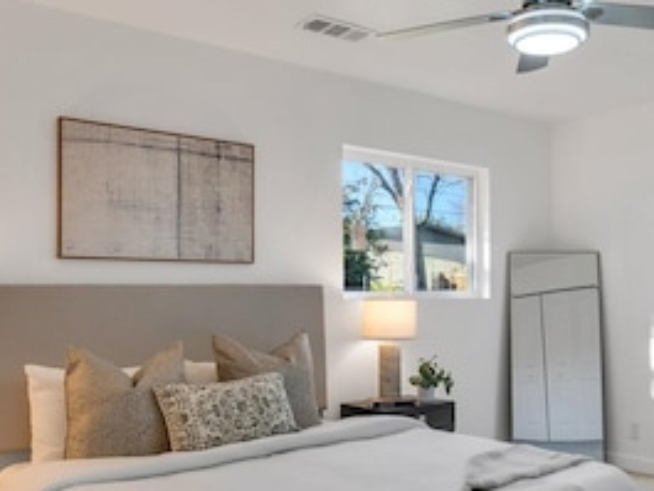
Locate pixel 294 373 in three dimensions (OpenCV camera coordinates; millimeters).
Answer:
(-135, 617, 3538)

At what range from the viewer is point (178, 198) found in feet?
13.1

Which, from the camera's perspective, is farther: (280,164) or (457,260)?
(457,260)

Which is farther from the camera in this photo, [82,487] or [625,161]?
[625,161]

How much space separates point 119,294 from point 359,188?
1759mm

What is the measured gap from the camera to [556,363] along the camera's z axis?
519cm

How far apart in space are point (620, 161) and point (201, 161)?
3028mm

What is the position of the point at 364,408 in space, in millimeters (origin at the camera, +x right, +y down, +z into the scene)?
(229, 954, 4260)

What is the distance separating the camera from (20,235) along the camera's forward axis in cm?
364

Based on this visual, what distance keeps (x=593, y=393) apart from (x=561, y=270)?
946 mm

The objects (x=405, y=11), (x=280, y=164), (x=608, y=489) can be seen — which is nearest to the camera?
(x=608, y=489)

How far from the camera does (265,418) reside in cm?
320

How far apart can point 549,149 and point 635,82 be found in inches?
48.9

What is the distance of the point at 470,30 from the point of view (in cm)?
383

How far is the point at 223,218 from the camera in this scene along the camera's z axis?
413cm

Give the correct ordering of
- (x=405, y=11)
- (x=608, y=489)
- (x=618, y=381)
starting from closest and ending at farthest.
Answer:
(x=608, y=489)
(x=405, y=11)
(x=618, y=381)

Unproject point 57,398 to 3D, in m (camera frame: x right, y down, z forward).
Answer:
(-1.08, 0.65, 3.23)

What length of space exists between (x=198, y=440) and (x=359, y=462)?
691mm

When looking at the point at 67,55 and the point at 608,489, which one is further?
the point at 67,55

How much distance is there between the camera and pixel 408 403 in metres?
4.31

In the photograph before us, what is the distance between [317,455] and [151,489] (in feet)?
2.19

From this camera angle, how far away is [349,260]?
4775mm

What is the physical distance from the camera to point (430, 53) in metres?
4.19
